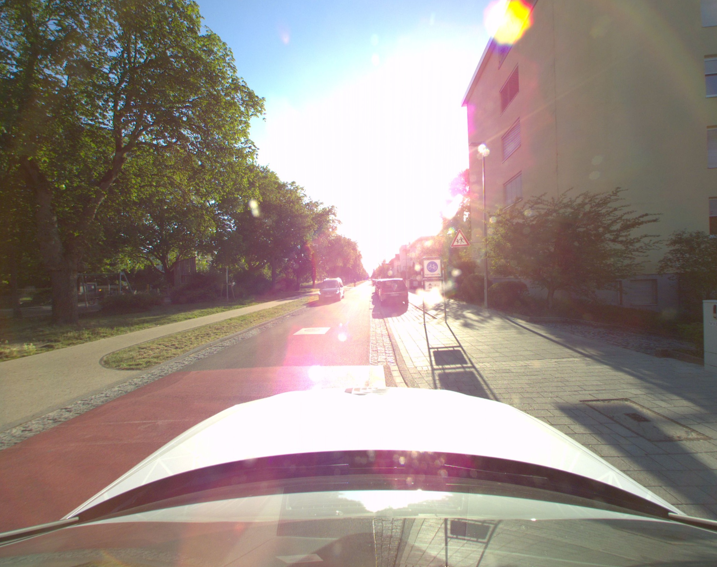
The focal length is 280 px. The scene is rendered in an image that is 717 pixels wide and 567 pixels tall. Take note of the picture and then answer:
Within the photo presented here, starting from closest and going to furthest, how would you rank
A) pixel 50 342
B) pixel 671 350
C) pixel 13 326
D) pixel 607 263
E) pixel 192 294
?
pixel 671 350 < pixel 50 342 < pixel 607 263 < pixel 13 326 < pixel 192 294

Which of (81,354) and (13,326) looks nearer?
(81,354)

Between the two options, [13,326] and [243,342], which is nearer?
[243,342]

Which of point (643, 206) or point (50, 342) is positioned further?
point (643, 206)

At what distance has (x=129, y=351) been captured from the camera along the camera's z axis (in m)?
6.75

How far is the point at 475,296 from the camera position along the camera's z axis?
14.9m

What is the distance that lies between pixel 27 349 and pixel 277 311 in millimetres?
9098

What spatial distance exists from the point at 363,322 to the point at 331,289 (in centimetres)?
1223

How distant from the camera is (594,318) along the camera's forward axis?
9.11 m

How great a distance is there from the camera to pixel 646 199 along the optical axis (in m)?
11.0

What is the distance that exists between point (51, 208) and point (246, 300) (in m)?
13.2

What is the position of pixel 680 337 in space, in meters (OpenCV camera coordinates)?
(5.52, 0.92, 4.66)

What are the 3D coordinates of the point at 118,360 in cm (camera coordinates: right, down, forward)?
(-518, 163, 608)

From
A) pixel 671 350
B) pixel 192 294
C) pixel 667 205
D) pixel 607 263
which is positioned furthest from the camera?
pixel 192 294

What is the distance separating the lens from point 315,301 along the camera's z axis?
22.1 metres

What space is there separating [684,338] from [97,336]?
14093 mm

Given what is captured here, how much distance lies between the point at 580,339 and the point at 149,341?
10.9 m

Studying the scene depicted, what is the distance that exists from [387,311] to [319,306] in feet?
19.2

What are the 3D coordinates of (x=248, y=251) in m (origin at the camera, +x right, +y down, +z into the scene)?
(-10.13, -2.90, 25.69)

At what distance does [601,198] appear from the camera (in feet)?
30.7

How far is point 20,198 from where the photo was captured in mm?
8860

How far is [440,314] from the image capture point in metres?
11.1

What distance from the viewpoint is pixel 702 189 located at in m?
10.7
